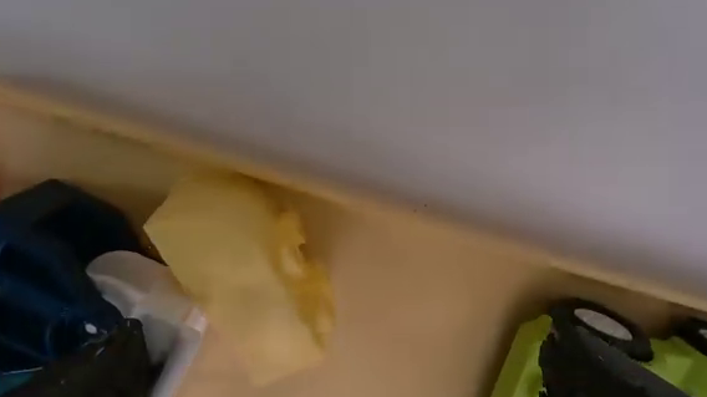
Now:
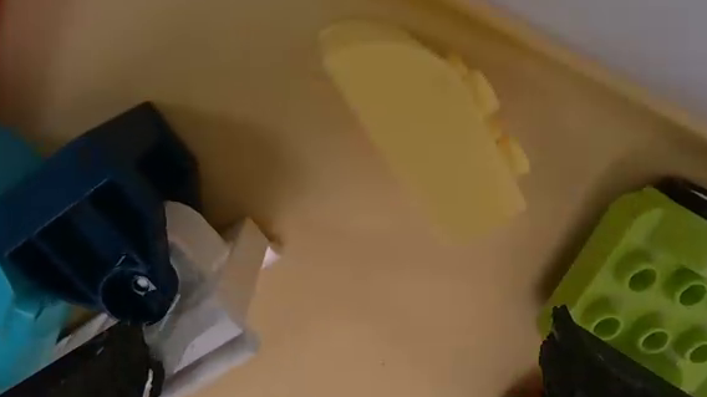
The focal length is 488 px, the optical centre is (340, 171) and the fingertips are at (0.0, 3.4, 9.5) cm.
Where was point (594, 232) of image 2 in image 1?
[508, 354]
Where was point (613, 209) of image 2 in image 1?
[519, 335]
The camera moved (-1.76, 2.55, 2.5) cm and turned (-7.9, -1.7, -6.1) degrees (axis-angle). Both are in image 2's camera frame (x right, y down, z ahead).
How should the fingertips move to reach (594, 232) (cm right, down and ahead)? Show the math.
In image 1: (508, 354)
Lens distortion: small
With the camera's turn undone = (508, 354) rotated by (7.9, 1.7, 6.1) degrees = (500, 299)
Shift in x = 500 - 594 = -94 px
Pixels from centre = 500 - 340 = 160 px
Depth = (focal length × move right - pixels from centre × move ahead) / shift = (488 × (-1.76) - 160 × 2.5) / (-94) = (-858.88 - 400) / (-94) = -1258.88 / (-94) = 13.4 cm
Right of the camera = (x - centre x) × depth / focal length = (594 - 340) × 13.4 / 488 = 7.0 cm
Down from the camera = (y - centre y) × depth / focal length = (232 - 171) × 13.4 / 488 = 1.7 cm
From the fingertips = (right, down, depth) - fingertips = (7.0, 1.7, 13.4) - (0.0, 3.4, 9.5) = (7.0, -1.7, 3.9) cm
Is that point where the fingertips would close? no
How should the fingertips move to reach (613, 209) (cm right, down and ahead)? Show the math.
In image 1: (519, 335)
Lens distortion: small
With the camera's turn undone = (519, 335) rotated by (7.9, 1.7, 6.1) degrees = (514, 282)
Shift in x = 514 - 613 = -99 px
Pixels from centre = 514 - 340 = 174 px
Depth = (focal length × move right - pixels from centre × move ahead) / shift = (488 × (-1.76) - 174 × 2.5) / (-99) = (-858.88 - 435) / (-99) = -1293.88 / (-99) = 13.1 cm
Right of the camera = (x - centre x) × depth / focal length = (613 - 340) × 13.1 / 488 = 7.3 cm
Down from the camera = (y - centre y) × depth / focal length = (209 - 171) × 13.1 / 488 = 1.0 cm
From the fingertips = (right, down, depth) - fingertips = (7.3, 1.0, 13.1) - (0.0, 3.4, 9.5) = (7.3, -2.4, 3.6) cm
Is that point where the fingertips would close? no
